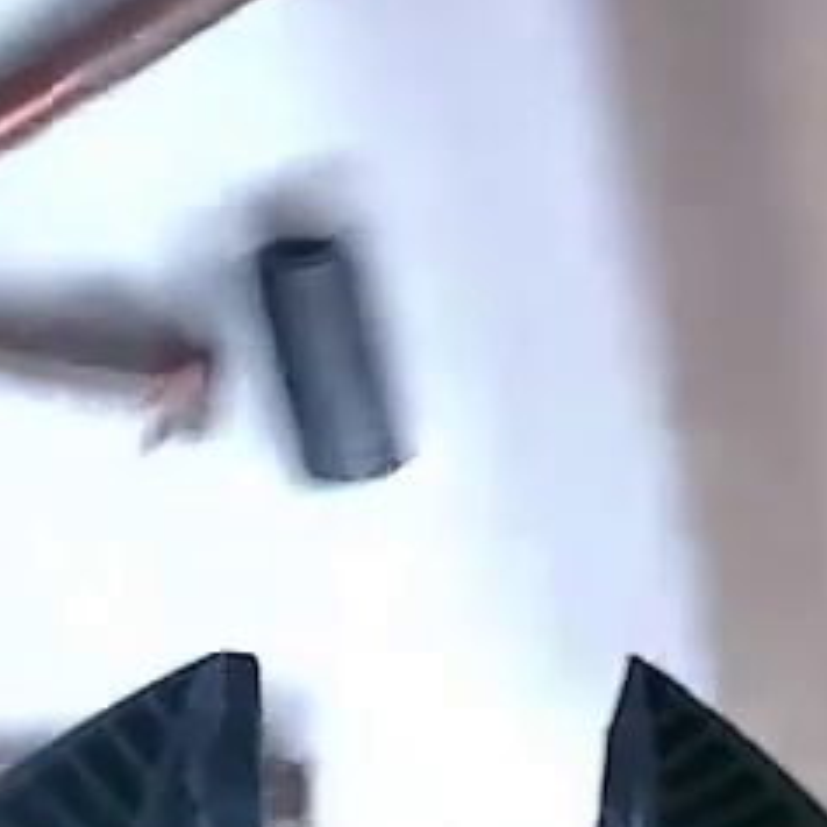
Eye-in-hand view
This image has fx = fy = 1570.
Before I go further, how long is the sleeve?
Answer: Estimated 4cm.
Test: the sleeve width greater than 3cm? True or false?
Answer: False
